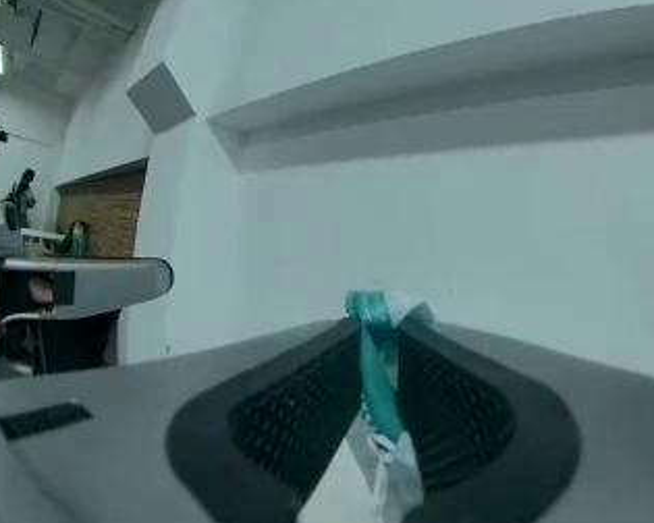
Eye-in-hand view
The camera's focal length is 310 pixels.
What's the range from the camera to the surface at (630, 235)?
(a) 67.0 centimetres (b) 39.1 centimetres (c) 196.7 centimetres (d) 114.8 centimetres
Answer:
(b) 39.1 centimetres
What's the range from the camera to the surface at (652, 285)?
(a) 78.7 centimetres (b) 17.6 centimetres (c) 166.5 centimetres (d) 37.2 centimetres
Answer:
(d) 37.2 centimetres
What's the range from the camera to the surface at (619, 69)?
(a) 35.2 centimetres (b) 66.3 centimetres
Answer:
(a) 35.2 centimetres
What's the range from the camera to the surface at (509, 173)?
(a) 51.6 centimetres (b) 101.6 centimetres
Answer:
(a) 51.6 centimetres
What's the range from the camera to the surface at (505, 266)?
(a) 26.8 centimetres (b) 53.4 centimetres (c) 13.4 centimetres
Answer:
(b) 53.4 centimetres
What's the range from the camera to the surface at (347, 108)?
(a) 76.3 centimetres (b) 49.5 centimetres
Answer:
(a) 76.3 centimetres
